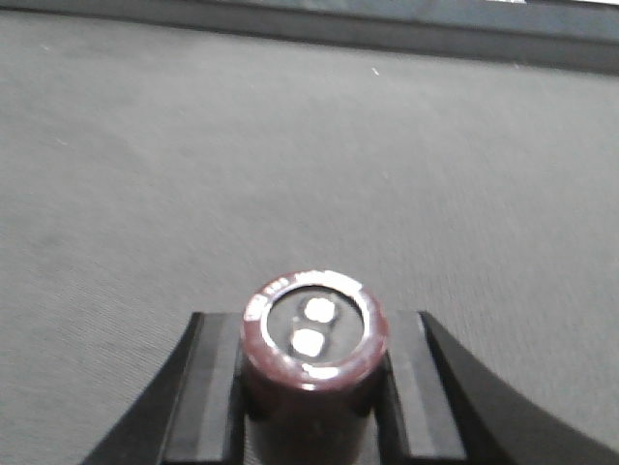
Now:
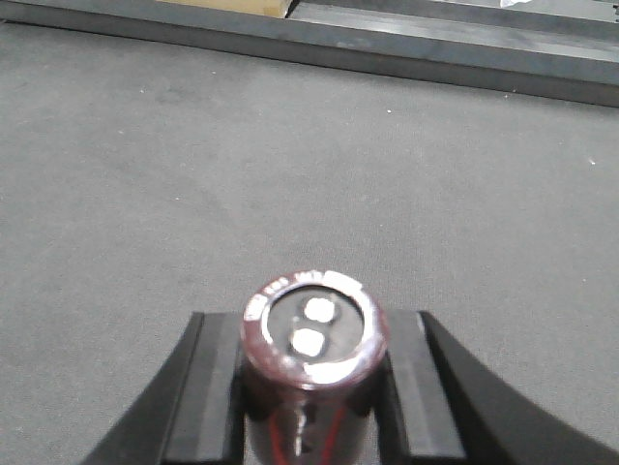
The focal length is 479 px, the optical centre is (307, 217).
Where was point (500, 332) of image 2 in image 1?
[544, 304]
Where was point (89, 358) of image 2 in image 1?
out of view
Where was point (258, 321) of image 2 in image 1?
moved
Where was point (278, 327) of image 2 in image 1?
moved
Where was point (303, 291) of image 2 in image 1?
moved
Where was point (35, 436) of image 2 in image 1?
out of view
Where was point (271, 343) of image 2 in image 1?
moved
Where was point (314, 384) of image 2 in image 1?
moved
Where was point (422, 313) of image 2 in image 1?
on the gripper
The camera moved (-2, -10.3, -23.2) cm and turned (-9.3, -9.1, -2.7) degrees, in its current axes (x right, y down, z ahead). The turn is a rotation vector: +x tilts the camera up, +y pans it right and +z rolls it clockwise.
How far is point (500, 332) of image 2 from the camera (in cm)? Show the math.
In image 1: (544, 304)
Lens distortion: small
With the camera's turn undone = (544, 304) rotated by (9.3, 9.1, 2.7) degrees = (639, 244)
Shift in x = 639 - 500 = 139 px
Pixels from centre = 639 - 307 = 332 px
Depth = (focal length × move right - pixels from centre × move ahead) / shift = (479 × (-2) - 332 × (-23.2)) / 139 = (-958 - (-7702.4)) / 139 = 6744.4 / 139 = 48.5 cm
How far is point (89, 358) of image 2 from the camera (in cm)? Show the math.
In image 1: out of view, so can't triangulate
Depth ≈ 44.2 cm
